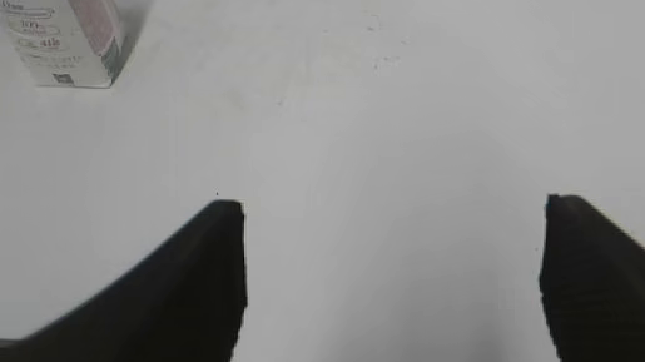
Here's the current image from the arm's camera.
<question>How far must the fingertips go to be at the bottle?
[a] 13.0 in
[b] 27.3 in
[c] 57.3 in</question>
<answer>a</answer>
